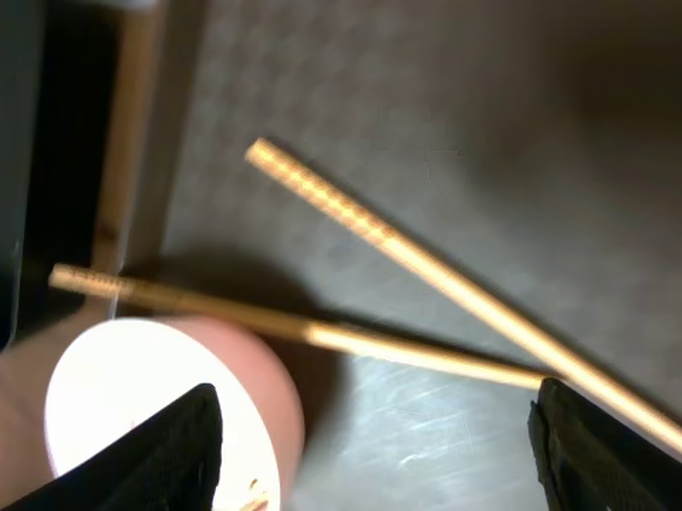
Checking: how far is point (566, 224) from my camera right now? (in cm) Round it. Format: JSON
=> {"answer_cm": 17}
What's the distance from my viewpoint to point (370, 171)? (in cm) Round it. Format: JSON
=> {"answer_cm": 19}
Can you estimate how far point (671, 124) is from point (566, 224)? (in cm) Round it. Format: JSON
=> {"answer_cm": 5}
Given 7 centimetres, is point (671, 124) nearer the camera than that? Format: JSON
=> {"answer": false}
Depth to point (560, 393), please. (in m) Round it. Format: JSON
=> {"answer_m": 0.08}
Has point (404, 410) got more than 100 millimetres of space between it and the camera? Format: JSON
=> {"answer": true}
